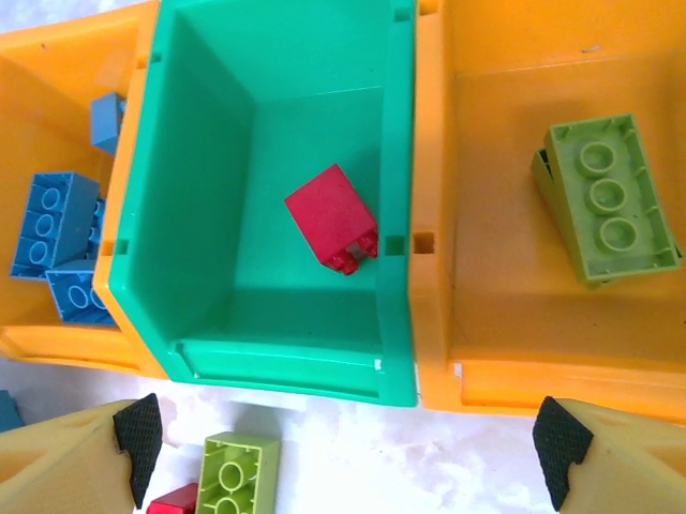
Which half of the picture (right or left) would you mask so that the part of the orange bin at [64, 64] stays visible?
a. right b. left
a
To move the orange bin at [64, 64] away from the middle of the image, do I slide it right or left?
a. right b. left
b
